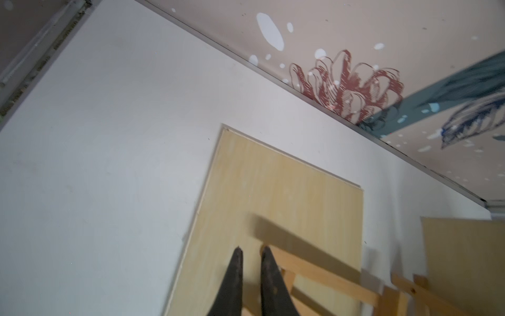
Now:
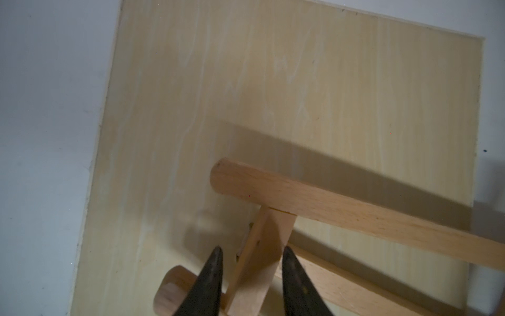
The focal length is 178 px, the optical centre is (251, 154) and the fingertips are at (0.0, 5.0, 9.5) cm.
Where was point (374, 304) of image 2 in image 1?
out of view
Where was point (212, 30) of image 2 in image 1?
[259, 169]
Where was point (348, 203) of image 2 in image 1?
[317, 269]
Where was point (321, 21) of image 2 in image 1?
[304, 172]
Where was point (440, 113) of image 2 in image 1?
[348, 222]
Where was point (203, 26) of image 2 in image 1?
[255, 165]
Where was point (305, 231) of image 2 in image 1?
[299, 287]
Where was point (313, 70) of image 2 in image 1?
[300, 196]
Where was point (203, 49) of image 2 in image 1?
[254, 177]
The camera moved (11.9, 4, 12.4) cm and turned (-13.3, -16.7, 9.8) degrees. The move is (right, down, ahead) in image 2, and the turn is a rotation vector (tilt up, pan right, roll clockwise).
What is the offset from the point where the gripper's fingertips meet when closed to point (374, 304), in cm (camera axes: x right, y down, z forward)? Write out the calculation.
Same point in image 1: out of view, so can't triangulate
Depth ~ 11.8 cm
Right of the camera ~ 8.2 cm
Down from the camera ~ 9.4 cm
From the fingertips = (right, down, depth) - fingertips = (8.2, 9.4, 11.8) - (0.0, 5.0, 9.5) = (8.2, 4.4, 2.3) cm
Would closing now pinch that exact spot? no
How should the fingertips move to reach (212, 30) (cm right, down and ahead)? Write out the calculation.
Same point in image 1: (259, 169)
Lens distortion: small
With the camera's turn undone = (259, 169) rotated by (13.3, 16.7, -9.8) degrees = (313, 121)
Shift in x = 313 - 212 = 101 px
Pixels from centre = 313 - 251 = 62 px
Depth = (focal length * move right - pixels from centre * move ahead) / shift = (178 * 11.9 - 62 * 12.4) / 101 = (2118.2 - 768.8) / 101 = 1349.4 / 101 = 13.4 cm
Right of the camera ~ -2.9 cm
Down from the camera ~ -8.7 cm
From the fingertips = (right, down, depth) - fingertips = (-2.9, -8.7, 13.4) - (0.0, 5.0, 9.5) = (-2.9, -13.7, 3.9) cm
Would closing now pinch that exact spot? no
